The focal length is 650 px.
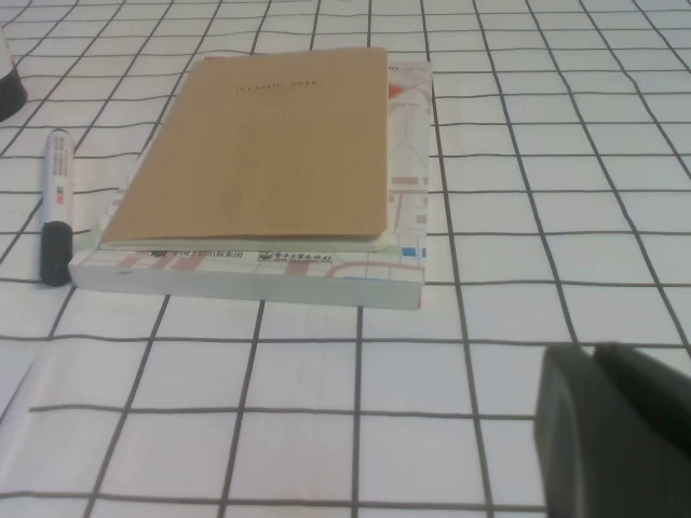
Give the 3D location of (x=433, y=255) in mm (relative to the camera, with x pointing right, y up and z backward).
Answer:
(51, 6, -341)

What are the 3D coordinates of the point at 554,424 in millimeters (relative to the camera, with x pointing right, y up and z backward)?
(36, -26, -109)

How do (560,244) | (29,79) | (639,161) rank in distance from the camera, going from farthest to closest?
(29,79) → (639,161) → (560,244)

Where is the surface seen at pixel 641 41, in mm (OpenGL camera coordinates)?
(245, 181, -529)

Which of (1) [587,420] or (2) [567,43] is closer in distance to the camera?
(1) [587,420]

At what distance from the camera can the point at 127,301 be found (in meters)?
0.323

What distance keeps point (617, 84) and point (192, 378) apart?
1.224 feet

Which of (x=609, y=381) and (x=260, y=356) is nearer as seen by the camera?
(x=609, y=381)

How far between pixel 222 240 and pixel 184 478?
0.118 m

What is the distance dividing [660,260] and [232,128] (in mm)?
249

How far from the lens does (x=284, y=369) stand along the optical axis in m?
0.287

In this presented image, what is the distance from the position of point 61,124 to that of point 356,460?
1.118 ft

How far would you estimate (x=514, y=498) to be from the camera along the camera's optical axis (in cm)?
23.7

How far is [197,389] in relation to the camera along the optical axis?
281mm

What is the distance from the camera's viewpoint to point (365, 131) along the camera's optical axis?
1.262 ft

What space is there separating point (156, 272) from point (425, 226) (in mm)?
136

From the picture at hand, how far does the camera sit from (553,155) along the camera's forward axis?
1.340 ft

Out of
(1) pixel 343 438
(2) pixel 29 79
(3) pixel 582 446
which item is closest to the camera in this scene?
(3) pixel 582 446

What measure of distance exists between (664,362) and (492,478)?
9.9 cm

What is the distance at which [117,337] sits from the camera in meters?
0.305

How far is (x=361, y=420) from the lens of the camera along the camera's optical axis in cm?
26.5

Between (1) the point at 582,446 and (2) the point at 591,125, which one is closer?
(1) the point at 582,446

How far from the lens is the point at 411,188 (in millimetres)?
359
